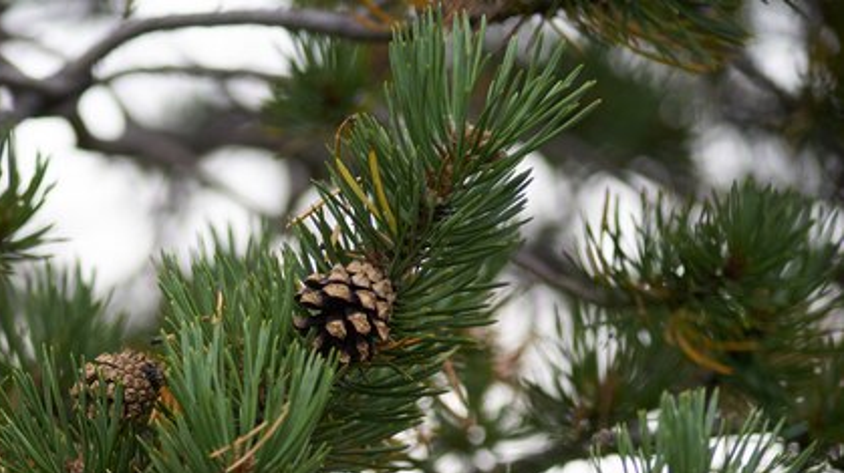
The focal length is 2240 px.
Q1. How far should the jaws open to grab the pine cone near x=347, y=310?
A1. approx. 0.04 m

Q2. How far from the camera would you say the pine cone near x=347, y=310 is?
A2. approx. 0.84 m

